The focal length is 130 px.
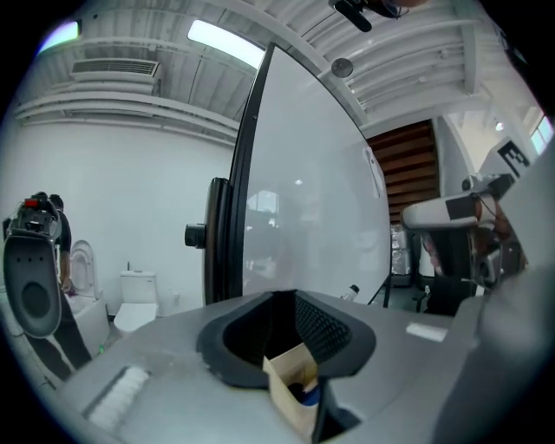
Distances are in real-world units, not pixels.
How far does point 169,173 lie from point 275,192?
1968 millimetres

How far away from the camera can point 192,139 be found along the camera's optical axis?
1.511m

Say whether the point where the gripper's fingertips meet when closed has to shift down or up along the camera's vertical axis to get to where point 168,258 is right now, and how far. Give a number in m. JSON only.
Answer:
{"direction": "down", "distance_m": 0.363}

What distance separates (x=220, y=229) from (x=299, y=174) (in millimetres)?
155

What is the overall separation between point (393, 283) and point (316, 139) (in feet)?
9.086

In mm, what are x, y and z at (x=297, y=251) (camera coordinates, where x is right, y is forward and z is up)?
(25, 190, -39)

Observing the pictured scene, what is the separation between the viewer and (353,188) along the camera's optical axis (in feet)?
1.228

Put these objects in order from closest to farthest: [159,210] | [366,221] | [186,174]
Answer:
[366,221]
[159,210]
[186,174]

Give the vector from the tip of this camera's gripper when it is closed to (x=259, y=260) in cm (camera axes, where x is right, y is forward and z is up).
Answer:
(-3.2, 3.8, 1.1)

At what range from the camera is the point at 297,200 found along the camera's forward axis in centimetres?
19.9

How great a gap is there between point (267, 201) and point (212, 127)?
1.977 m

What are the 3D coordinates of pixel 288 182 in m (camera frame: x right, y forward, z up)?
(0.012, 0.190, 0.063)

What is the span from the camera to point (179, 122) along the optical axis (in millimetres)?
1265

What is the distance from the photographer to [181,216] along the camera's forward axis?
1.430 metres

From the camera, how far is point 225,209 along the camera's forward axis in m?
0.120

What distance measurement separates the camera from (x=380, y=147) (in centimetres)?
172.5

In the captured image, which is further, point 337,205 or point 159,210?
point 159,210

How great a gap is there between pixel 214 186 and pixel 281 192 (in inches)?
3.61

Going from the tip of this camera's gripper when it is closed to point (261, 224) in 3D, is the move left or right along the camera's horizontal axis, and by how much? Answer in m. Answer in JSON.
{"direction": "left", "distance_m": 0.031}

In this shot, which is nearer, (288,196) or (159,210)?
(288,196)

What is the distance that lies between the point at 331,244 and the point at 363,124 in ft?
7.027

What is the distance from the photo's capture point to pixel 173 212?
137.6 centimetres

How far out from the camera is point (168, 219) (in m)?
1.330

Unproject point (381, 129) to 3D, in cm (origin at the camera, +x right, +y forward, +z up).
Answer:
(142.2, 133.8, 134.6)

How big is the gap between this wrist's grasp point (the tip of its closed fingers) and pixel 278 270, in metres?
0.055

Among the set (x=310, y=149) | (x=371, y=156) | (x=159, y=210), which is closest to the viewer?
(x=310, y=149)

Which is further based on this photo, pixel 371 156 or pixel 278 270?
pixel 371 156
